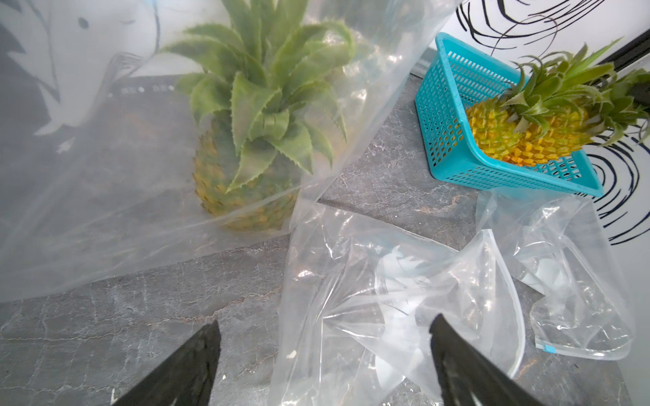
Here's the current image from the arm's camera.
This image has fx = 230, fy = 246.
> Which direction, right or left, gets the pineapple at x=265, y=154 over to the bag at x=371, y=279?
Right.
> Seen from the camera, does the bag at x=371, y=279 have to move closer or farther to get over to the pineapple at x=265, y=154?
Closer.
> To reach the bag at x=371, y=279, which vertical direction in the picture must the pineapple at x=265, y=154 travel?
Down.
